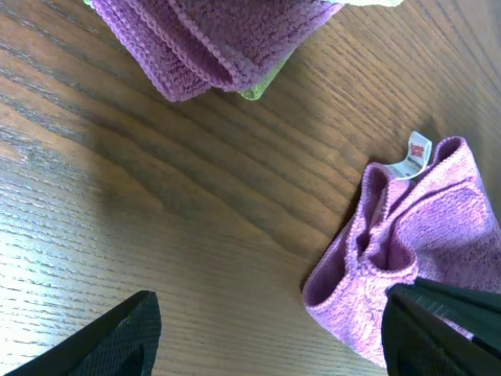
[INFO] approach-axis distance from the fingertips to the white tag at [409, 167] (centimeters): 14.5
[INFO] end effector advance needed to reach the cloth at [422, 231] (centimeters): 12.8
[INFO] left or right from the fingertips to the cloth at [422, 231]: right
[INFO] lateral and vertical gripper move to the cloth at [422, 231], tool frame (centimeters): right 10.8, down 5.8
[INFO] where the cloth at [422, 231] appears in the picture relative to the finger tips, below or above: above
